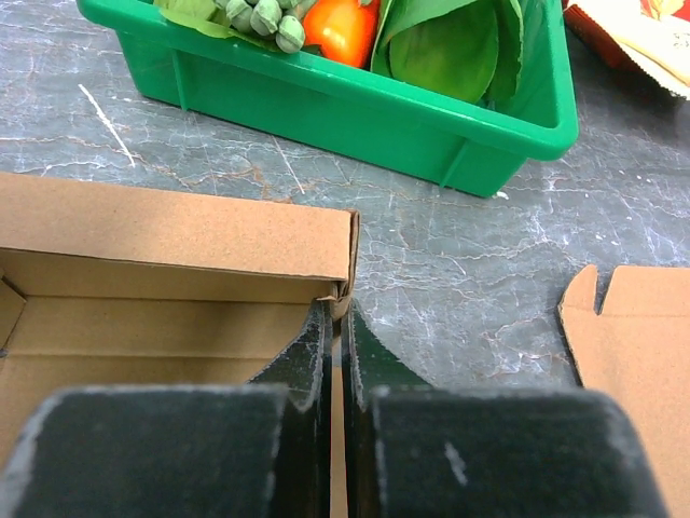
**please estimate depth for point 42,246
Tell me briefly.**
The z-distance from the camera to point 42,246 is 0.102 m.

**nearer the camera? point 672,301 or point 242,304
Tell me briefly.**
Weighing point 672,301 against point 242,304 for camera distance, the nearer is point 242,304.

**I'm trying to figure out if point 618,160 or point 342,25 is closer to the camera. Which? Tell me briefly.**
Of point 618,160 and point 342,25, the lower depth value goes to point 342,25.

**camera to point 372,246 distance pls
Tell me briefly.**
Point 372,246 is at a depth of 0.221 m.

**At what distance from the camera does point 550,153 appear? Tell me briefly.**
Looking through the camera, point 550,153 is about 0.198 m away.

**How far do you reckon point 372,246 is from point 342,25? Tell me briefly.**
Measured in 3D, the distance from point 372,246 to point 342,25 is 0.132 m.

